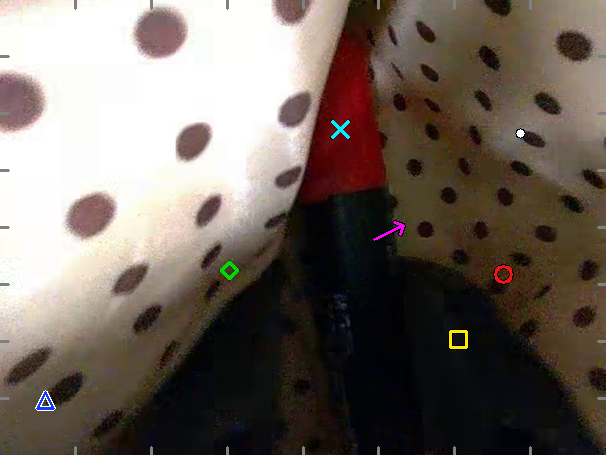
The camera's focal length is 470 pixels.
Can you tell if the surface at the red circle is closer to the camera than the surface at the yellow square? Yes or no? No.
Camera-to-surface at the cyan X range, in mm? 82 millimetres.
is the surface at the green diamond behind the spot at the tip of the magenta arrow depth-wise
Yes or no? No.
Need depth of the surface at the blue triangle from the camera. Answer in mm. 63 millimetres.
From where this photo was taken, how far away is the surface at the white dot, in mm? 82 millimetres.
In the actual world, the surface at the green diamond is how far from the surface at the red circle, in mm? 57 millimetres.
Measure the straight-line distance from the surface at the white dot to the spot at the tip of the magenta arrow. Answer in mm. 33 millimetres.
